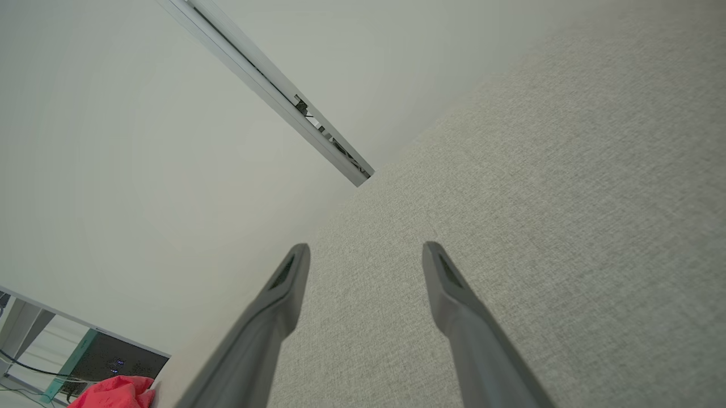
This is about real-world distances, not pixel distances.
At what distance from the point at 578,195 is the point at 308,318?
0.25 meters

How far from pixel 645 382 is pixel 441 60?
2.129 ft

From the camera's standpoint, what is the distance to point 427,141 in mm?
371

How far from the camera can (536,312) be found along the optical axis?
0.492ft

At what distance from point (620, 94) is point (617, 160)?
74 millimetres

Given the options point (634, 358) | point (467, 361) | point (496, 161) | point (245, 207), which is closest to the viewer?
point (467, 361)

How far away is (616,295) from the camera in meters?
0.13

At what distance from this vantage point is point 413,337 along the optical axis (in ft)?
0.62

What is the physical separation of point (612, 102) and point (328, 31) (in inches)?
20.86

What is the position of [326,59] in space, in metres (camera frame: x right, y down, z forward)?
(-0.077, -0.350, 0.582)

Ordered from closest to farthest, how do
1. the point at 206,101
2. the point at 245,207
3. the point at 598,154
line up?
the point at 598,154, the point at 206,101, the point at 245,207

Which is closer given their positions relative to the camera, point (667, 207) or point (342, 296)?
point (667, 207)

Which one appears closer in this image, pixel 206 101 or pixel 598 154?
pixel 598 154

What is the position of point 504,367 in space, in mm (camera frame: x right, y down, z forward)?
(32, 32, 62)

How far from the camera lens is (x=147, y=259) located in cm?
79.1

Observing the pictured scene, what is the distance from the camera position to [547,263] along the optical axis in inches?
6.37

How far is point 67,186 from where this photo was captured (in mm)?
659

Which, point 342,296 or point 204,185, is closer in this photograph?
point 342,296

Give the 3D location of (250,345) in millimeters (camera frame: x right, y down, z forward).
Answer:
(-27, 29, 67)

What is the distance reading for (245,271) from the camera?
842mm

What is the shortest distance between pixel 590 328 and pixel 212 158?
0.74 metres

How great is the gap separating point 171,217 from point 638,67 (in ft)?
2.96

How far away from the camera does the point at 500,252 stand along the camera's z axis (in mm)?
185
